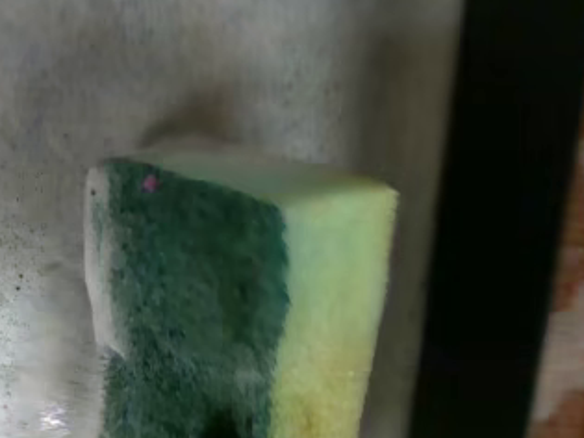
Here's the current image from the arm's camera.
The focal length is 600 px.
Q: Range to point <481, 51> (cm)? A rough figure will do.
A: 13 centimetres
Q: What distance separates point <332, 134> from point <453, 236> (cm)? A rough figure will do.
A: 3 centimetres
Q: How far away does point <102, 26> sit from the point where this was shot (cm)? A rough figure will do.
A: 13 centimetres
